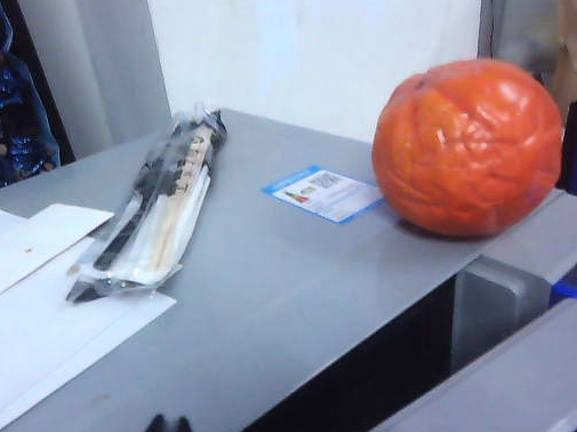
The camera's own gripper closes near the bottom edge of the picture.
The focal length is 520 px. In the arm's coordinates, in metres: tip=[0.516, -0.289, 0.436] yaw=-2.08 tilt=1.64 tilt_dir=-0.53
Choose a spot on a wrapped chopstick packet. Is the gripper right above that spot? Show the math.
Wrapped chopstick packet: at (153, 209)
Where the gripper would land: below the picture
Error right in the picture ≈ -0.037 m
Error up in the picture ≈ 0.189 m
Picture right, in the arm's axes = (cos(yaw), sin(yaw)) = (cos(-2.08), sin(-2.08)) = (-0.487, -0.873)
Picture up, in the arm's axes = (-sin(yaw), cos(yaw)) = (0.873, -0.487)
Move = error right * picture right + error up * picture up = -0.037 * (-0.487, -0.873) + 0.189 * (0.873, -0.487) = (0.183, -0.060) m
New position = tip + move = (0.516, -0.289) + (0.183, -0.060) = (0.699, -0.349) m
Length of the move = sqrt(0.183^2 + (-0.060)^2) = 0.193 m
Lined up (within 0.02 m)? 0.193 >= 0.02, so no
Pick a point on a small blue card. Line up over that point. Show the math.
Small blue card: at (322, 193)
Where the gripper would land: below the picture
Error right in the picture ≈ 0.056 m
Error up in the picture ≈ 0.203 m
Picture right, in the arm's axes = (cos(yaw), sin(yaw)) = (cos(-2.08), sin(-2.08)) = (-0.487, -0.873)
Picture up, in the arm's axes = (-sin(yaw), cos(yaw)) = (0.873, -0.487)
Move = error right * picture right + error up * picture up = 0.056 * (-0.487, -0.873) + 0.203 * (0.873, -0.487) = (0.150, -0.148) m
New position = tip + move = (0.516, -0.289) + (0.150, -0.148) = (0.666, -0.437) m
Length of the move = sqrt(0.150^2 + (-0.148)^2) = 0.211 m
Lined up already (within 0.02 m)? 0.211 >= 0.02, so no
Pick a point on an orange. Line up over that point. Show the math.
Orange: at (469, 148)
Where the gripper would land: below the picture
Error right in the picture ≈ 0.103 m
Error up in the picture ≈ 0.122 m
Picture right, in the arm's axes = (cos(yaw), sin(yaw)) = (cos(-2.08), sin(-2.08)) = (-0.487, -0.873)
Picture up, in the arm's axes = (-sin(yaw), cos(yaw)) = (0.873, -0.487)
Move = error right * picture right + error up * picture up = 0.103 * (-0.487, -0.873) + 0.122 * (0.873, -0.487) = (0.056, -0.149) m
New position = tip + move = (0.516, -0.289) + (0.056, -0.149) = (0.572, -0.438) m
Length of the move = sqrt(0.056^2 + (-0.149)^2) = 0.159 m
Lined up already (within 0.02 m)? 0.159 >= 0.02, so no
